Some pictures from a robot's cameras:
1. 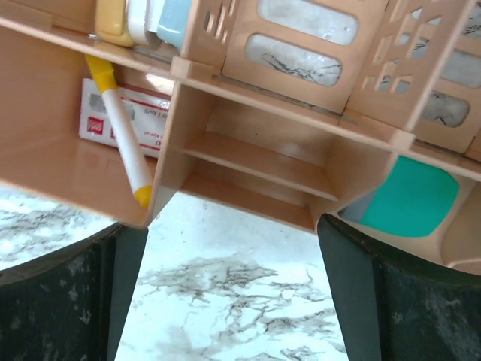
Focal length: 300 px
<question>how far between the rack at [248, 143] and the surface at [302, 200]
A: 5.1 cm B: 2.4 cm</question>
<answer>A</answer>
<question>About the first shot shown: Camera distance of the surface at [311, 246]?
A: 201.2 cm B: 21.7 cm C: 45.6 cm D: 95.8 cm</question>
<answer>B</answer>
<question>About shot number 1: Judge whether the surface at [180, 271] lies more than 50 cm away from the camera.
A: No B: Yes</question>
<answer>A</answer>
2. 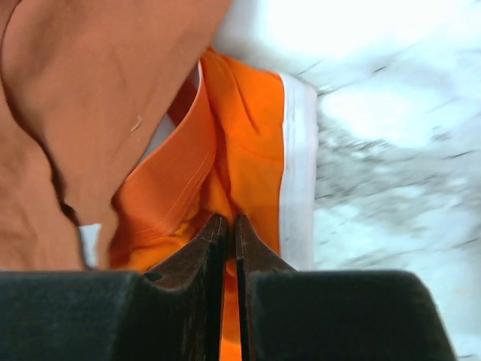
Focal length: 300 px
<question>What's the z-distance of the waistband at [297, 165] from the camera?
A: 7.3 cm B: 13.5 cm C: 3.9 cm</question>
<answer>B</answer>
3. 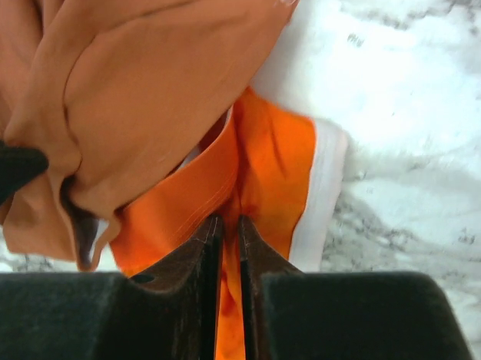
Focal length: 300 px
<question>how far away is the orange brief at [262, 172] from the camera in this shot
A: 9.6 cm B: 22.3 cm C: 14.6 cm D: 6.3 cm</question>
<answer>C</answer>
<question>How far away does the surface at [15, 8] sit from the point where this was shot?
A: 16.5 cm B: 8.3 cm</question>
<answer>A</answer>
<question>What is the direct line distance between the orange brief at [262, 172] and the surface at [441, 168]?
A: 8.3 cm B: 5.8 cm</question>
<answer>A</answer>
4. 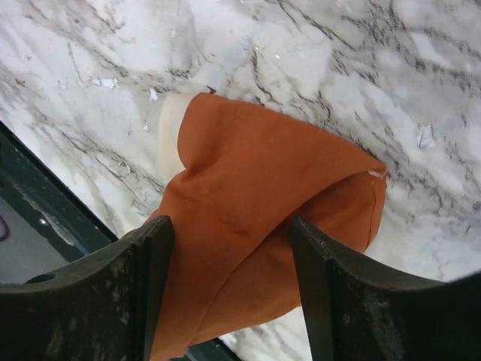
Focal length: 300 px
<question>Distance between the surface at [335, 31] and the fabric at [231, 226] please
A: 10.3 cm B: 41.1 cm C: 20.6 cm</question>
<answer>A</answer>
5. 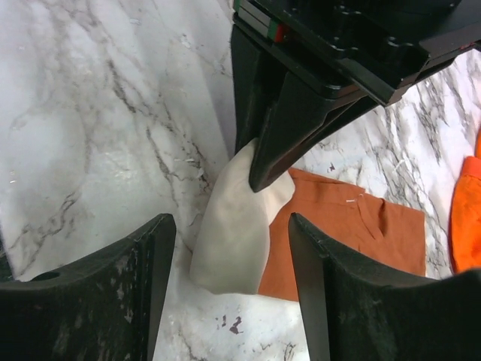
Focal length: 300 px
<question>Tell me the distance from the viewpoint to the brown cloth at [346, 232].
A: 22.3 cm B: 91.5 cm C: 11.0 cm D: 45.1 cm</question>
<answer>A</answer>
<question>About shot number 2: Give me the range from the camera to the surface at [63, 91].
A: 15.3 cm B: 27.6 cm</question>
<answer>A</answer>
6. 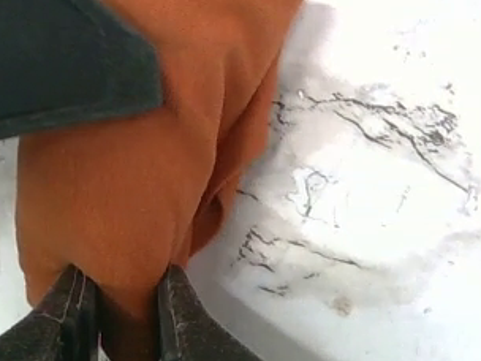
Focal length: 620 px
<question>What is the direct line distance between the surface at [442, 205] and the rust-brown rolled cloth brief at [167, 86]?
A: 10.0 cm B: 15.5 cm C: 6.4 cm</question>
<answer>C</answer>
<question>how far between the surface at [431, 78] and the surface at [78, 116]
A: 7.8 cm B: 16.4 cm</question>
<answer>A</answer>
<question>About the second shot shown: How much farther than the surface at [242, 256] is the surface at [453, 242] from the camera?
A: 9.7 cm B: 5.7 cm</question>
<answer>B</answer>
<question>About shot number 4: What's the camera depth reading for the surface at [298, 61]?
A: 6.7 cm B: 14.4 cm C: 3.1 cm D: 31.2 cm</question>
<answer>B</answer>
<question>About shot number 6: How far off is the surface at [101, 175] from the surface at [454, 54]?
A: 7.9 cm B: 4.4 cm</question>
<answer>A</answer>
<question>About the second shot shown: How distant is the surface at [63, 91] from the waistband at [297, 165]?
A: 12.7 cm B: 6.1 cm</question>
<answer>A</answer>
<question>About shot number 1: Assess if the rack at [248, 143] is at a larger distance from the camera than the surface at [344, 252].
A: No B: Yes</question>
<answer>B</answer>
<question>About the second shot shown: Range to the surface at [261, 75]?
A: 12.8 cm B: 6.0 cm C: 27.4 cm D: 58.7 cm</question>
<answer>A</answer>
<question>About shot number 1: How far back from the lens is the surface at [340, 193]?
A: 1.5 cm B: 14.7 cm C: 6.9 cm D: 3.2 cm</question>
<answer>B</answer>
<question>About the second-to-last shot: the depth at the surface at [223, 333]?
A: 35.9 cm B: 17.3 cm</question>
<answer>B</answer>
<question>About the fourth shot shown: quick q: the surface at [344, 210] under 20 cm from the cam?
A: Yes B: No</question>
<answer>A</answer>
